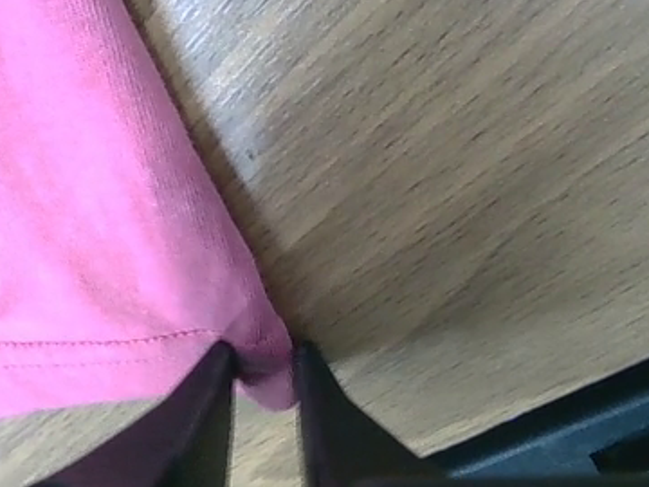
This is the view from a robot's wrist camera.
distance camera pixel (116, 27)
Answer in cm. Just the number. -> 10.9
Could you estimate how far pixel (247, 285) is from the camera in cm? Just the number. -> 13.5
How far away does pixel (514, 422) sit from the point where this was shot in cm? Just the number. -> 15.7
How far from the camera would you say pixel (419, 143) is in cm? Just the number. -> 11.6
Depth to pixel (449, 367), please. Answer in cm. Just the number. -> 14.6
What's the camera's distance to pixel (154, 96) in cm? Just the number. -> 11.5
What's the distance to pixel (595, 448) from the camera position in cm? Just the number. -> 15.7
